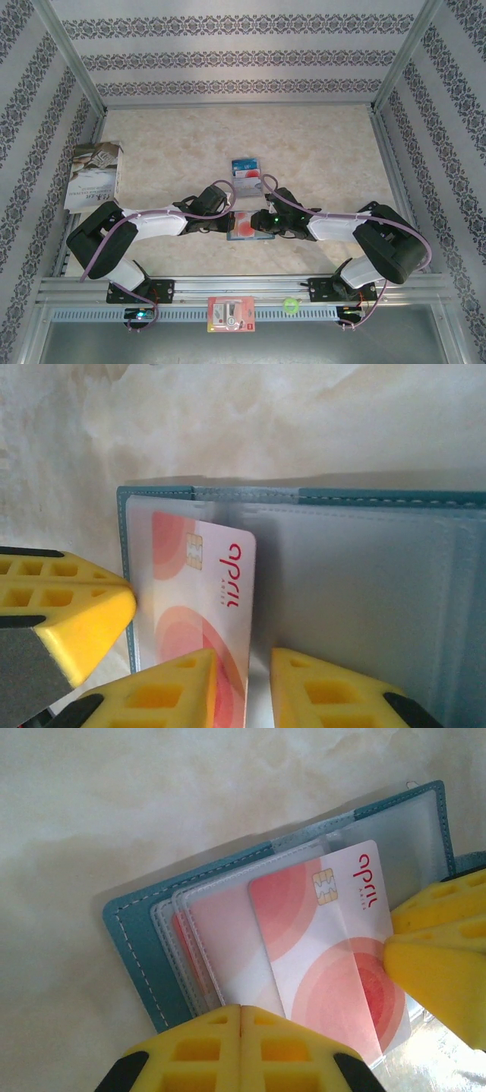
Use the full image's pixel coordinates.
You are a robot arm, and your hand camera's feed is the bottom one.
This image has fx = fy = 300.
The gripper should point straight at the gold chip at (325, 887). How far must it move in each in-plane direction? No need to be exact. right 29 millimeters, up 35 millimeters
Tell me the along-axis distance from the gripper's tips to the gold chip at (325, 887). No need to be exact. 27 millimeters
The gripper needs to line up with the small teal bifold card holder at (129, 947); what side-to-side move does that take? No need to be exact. left 32 millimeters
